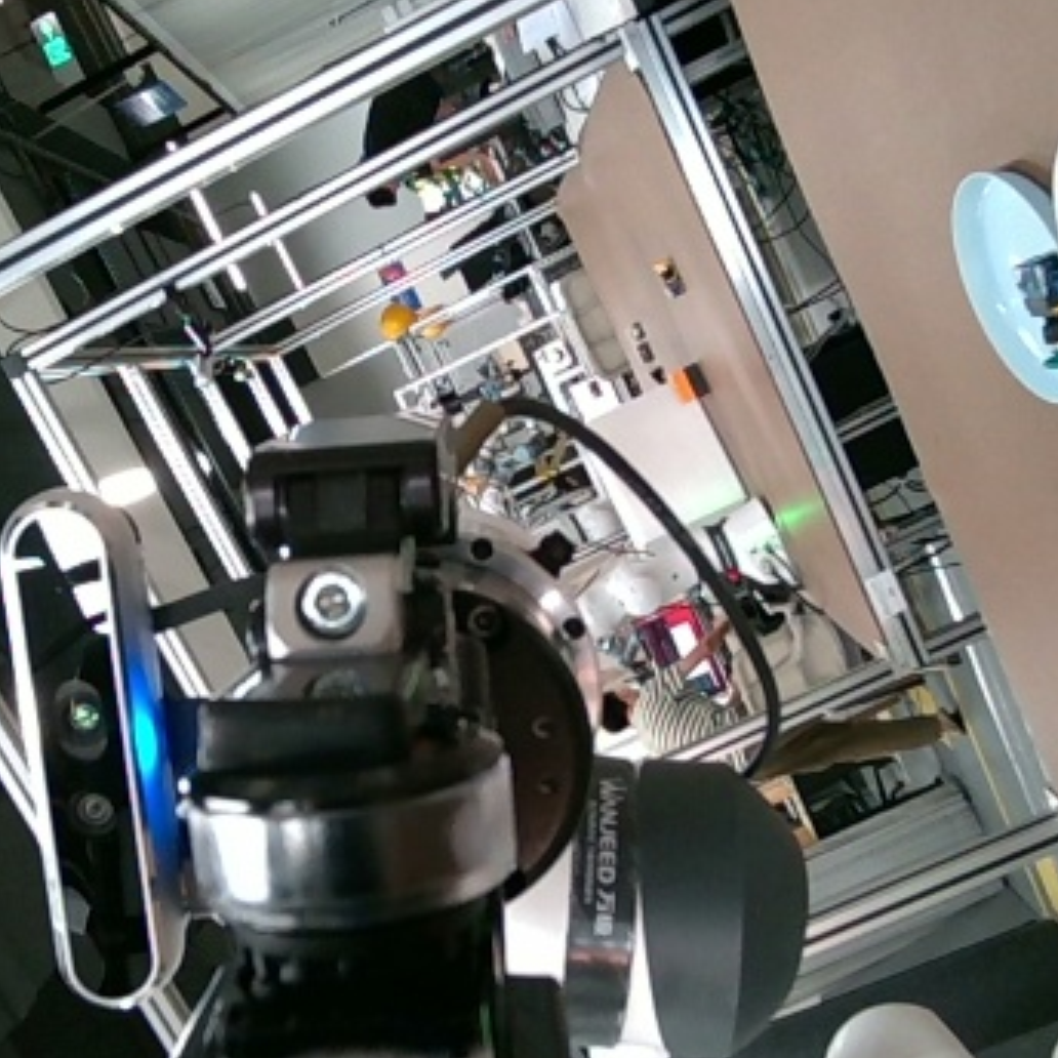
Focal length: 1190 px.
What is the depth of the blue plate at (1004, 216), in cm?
91.8
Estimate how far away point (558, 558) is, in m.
0.270
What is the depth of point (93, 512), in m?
0.219
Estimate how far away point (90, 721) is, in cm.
22.2
